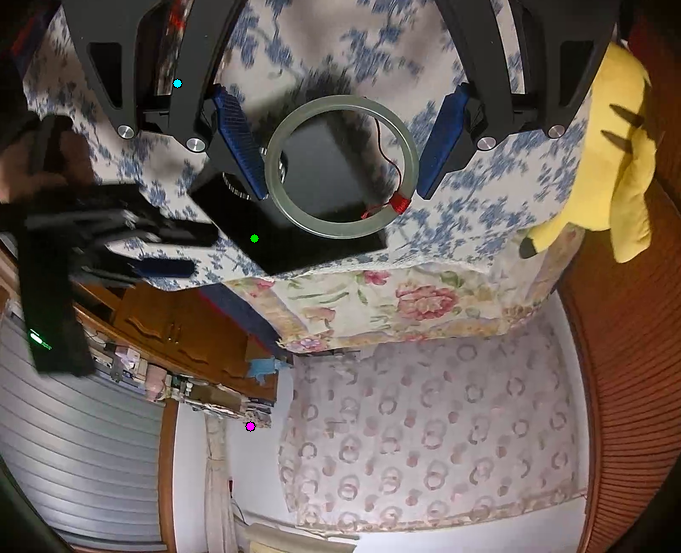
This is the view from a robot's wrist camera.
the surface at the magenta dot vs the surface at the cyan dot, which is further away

surface at the magenta dot

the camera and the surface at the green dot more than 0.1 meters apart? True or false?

true

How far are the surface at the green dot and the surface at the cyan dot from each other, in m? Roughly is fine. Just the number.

0.2

